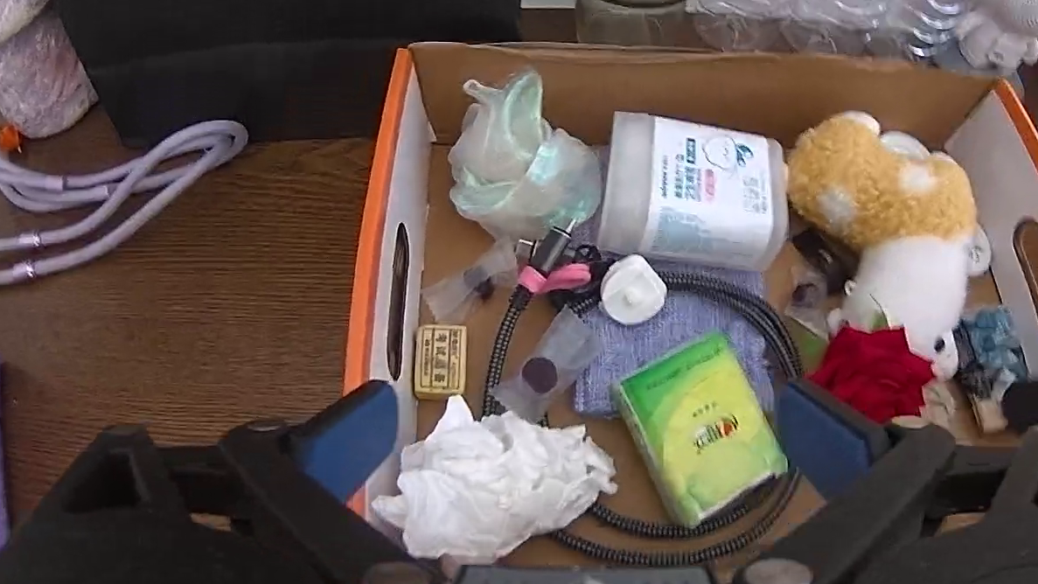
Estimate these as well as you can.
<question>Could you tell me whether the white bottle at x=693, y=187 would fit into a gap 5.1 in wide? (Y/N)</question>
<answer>Y.</answer>
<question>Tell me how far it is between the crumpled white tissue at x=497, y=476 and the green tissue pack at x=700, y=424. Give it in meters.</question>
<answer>That's roughly 0.08 m.</answer>
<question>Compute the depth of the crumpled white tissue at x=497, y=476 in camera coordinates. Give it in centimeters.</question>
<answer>Roughly 21 cm from the viewpoint.</answer>
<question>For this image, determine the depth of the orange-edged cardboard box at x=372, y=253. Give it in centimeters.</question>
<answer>It's 23 cm away.</answer>
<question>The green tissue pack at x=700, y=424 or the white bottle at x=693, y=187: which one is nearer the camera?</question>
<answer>The nearer one is the green tissue pack.</answer>
